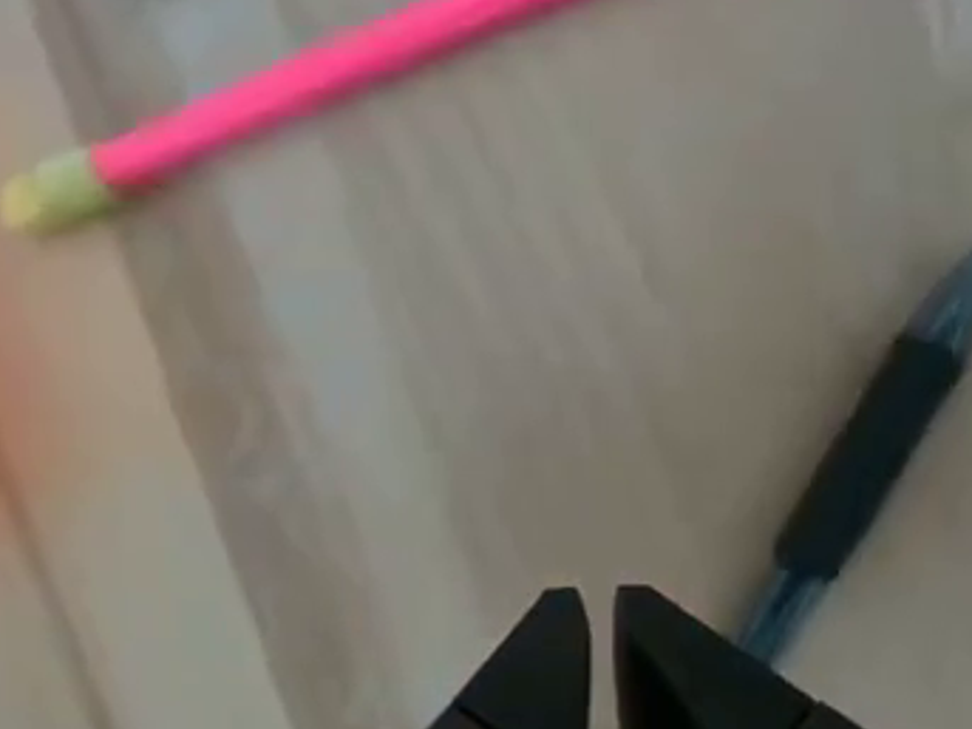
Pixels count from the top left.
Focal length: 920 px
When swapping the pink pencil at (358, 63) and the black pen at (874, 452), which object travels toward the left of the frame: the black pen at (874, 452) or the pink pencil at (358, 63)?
the black pen
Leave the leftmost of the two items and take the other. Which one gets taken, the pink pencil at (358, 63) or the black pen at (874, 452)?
the black pen
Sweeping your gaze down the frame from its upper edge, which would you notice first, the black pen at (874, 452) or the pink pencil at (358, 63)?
the pink pencil
